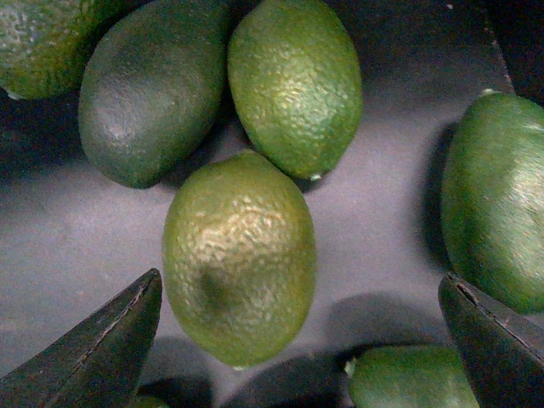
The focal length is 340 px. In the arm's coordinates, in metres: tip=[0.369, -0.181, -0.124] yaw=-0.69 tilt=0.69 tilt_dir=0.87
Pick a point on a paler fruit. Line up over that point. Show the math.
Paler fruit: pixel (238, 255)
Going straight down, the gripper lands at: (291, 279)
Offset right in the image ≈ -0.020 m
Offset up in the image ≈ 0.009 m
Image right, in the arm's axes = (cos(yaw), sin(yaw)) = (cos(-0.69), sin(-0.69)) = (0.771, -0.637)
Image up, in the arm's axes = (-sin(yaw), cos(yaw)) = (0.637, 0.771)
Move = offset right * image right + offset up * image up = -0.020 * (0.771, -0.637) + 0.009 * (0.637, 0.771) = (-0.010, 0.020) m
Target = tip + move = (0.369, -0.181) + (-0.010, 0.020) = (0.359, -0.161) m
Length of the move = sqrt((-0.010)^2 + 0.020^2) = 0.022 m
Lined up already (within 0.02 m)? 0.022 >= 0.02, so no
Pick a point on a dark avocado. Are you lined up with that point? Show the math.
Dark avocado: pixel (149, 93)
Going straight down, the gripper lands at: (291, 279)
Offset right in the image ≈ -0.057 m
Offset up in the image ≈ 0.071 m
Image right, in the arm's axes = (cos(yaw), sin(yaw)) = (cos(-0.69), sin(-0.69)) = (0.771, -0.637)
Image up, in the arm's axes = (-sin(yaw), cos(yaw)) = (0.637, 0.771)
Move = offset right * image right + offset up * image up = -0.057 * (0.771, -0.637) + 0.071 * (0.637, 0.771) = (0.001, 0.091) m
Target = tip + move = (0.369, -0.181) + (0.001, 0.091) = (0.370, -0.090) m
Length of the move = sqrt(0.001^2 + 0.091^2) = 0.091 m
Lined up (within 0.02 m)? 0.091 >= 0.02, so no
